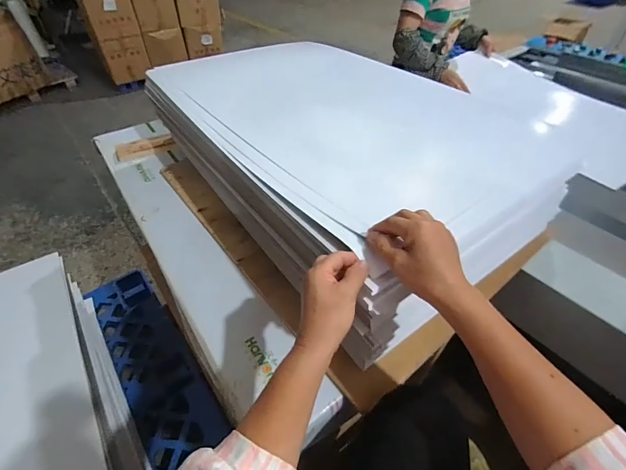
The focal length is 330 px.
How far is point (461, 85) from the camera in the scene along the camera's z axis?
1243mm

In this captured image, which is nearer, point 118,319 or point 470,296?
point 470,296

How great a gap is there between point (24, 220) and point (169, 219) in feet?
5.714

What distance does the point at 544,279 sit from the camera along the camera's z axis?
2.160ft

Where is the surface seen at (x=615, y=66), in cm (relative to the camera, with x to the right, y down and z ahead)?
(134.8, -75.2, 148.3)

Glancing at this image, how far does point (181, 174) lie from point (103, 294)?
0.896m

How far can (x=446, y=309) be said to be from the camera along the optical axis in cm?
32.7

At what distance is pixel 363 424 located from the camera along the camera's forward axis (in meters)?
0.462

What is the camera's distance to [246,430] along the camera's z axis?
0.321 metres

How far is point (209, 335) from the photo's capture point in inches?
22.28

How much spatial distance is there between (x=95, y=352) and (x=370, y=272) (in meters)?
1.055

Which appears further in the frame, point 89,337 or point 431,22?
point 431,22

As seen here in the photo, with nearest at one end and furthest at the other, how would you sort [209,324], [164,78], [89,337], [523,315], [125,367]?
1. [209,324]
2. [523,315]
3. [164,78]
4. [89,337]
5. [125,367]

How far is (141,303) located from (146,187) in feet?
2.516

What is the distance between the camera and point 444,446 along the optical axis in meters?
0.407

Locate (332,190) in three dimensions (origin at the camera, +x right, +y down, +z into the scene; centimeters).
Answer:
(3.8, -8.8, 66.5)

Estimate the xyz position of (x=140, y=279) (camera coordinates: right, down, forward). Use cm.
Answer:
(-77.2, 20.0, 148.7)

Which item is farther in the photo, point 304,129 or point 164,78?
point 164,78

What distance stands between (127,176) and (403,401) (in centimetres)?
83.8

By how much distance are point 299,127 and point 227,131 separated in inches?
6.20

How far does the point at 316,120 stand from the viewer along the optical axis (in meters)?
0.747

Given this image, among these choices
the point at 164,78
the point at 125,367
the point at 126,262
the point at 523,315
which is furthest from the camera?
the point at 126,262

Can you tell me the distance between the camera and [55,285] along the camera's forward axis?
41.12 inches
